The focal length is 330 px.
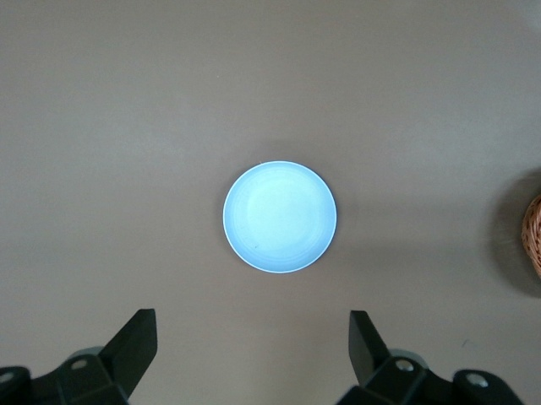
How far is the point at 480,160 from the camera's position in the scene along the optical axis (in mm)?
586

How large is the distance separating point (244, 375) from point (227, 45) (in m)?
0.614

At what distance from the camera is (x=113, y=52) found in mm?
571

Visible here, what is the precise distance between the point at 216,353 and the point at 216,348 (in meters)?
0.012

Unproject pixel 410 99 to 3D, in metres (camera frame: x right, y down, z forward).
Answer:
(0.242, -0.188, 0.575)

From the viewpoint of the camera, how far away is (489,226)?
0.599 m

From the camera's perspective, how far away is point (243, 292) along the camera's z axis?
0.617m

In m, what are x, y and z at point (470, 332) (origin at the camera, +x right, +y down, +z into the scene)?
(0.377, 0.243, 0.621)

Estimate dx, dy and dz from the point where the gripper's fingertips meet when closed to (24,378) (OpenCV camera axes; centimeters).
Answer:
(-6.5, -1.0, -6.5)

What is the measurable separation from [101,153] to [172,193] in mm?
147

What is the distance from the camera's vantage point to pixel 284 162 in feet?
1.867

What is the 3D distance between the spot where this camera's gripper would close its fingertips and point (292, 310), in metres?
0.478

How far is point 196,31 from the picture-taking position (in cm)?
56.6

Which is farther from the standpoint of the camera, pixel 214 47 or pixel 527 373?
pixel 527 373

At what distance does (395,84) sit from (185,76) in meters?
0.369

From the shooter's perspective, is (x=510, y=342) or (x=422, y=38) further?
(x=510, y=342)

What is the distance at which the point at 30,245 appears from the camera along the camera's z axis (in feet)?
2.004

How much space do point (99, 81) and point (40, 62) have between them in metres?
0.107

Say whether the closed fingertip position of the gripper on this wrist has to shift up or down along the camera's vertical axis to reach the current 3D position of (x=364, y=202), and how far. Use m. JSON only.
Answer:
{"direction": "up", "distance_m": 0.070}

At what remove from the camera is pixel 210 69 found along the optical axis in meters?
0.573

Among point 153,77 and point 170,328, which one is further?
point 170,328

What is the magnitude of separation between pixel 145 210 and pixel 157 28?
1.057ft

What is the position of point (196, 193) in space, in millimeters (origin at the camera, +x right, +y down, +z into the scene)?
(-140, -23, 597)

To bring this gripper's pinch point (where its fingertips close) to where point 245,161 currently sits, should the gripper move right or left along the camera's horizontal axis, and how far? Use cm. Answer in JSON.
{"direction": "left", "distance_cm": 3.9}

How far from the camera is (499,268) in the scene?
607 mm
